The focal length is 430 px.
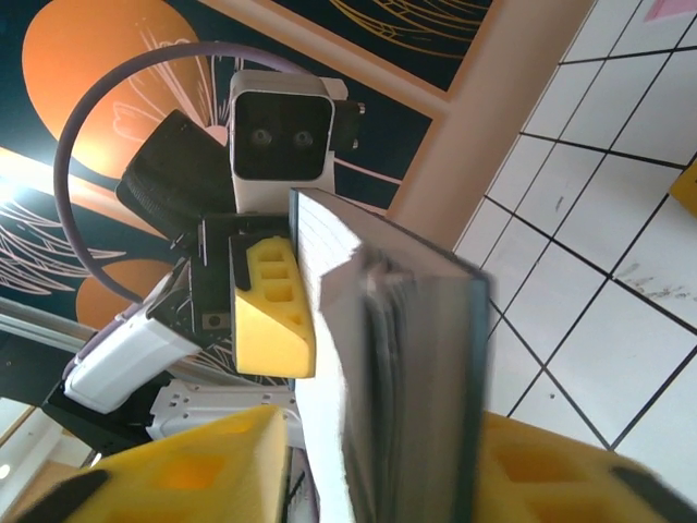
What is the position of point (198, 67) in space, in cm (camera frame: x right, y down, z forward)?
(-21.2, -28.3, 60.7)

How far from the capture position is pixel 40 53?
23.35 inches

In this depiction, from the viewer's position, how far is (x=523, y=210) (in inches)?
20.94

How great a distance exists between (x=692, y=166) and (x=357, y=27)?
0.47 metres

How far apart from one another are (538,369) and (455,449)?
1.258 ft

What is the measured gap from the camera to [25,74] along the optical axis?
1.978ft

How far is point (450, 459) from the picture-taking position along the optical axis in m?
0.06

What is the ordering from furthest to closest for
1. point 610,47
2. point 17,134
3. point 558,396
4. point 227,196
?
point 17,134 → point 610,47 → point 558,396 → point 227,196

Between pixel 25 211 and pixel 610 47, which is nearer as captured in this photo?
pixel 610 47

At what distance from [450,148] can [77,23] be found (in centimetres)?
55.6

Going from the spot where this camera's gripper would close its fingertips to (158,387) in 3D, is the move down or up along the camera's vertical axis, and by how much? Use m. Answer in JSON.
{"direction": "down", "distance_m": 0.092}

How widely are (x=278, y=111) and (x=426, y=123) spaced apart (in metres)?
0.52

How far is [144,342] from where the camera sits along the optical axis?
0.36 meters

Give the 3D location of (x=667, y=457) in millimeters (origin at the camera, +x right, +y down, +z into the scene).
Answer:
(199, 119, 266)

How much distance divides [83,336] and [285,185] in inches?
28.27

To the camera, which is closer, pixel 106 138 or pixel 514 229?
pixel 514 229

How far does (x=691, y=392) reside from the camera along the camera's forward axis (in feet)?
0.88

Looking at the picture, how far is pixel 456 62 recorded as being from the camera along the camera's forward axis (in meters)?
0.63

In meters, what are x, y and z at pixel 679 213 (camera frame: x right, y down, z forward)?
(0.251, -0.040, 0.323)

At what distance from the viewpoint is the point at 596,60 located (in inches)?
19.89

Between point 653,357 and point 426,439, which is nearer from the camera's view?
point 426,439

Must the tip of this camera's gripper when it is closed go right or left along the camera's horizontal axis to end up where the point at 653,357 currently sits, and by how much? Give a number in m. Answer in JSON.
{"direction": "right", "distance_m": 0.212}

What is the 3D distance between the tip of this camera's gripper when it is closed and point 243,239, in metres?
0.11

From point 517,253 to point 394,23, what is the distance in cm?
37.3

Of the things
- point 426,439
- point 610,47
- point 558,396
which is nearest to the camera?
point 426,439

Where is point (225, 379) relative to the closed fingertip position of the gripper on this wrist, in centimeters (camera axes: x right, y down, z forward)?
(-19.5, 14.5, 58.3)

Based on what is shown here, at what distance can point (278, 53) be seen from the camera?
0.62 metres
